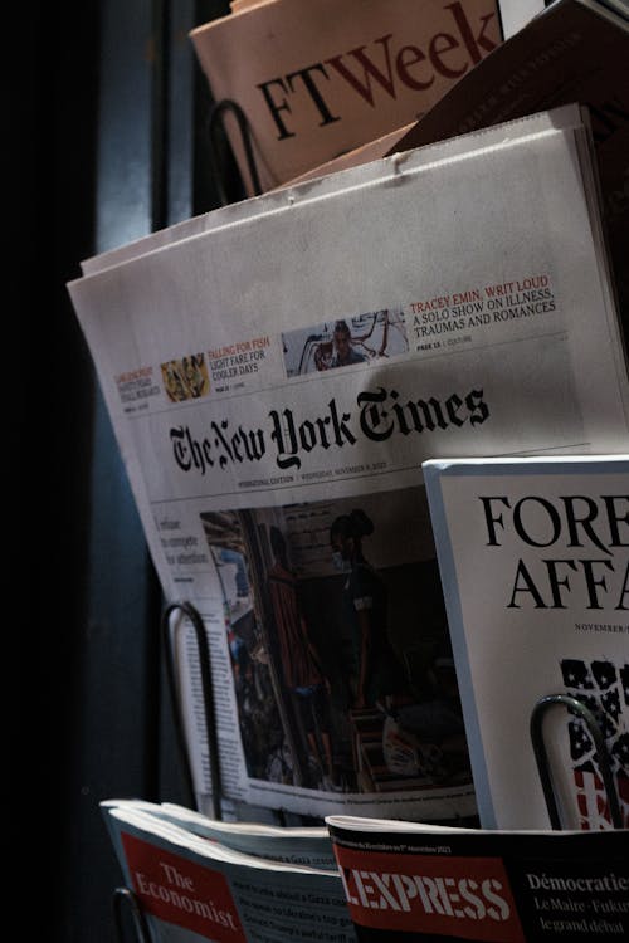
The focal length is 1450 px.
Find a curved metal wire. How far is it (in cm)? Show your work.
Location: (206, 699)
Edge pixels: (179, 604), (214, 817)
Size in the image = sqrt((214 - 179)^2 + (817 - 604)^2) = 216 px
Actual size ≈ 14.5 cm
Depth = focal length * actual size / size in the image = 1450 * 14.5 / 216 = 97.3 cm
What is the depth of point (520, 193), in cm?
76.5
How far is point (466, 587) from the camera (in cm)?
77.8
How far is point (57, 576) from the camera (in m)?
1.253
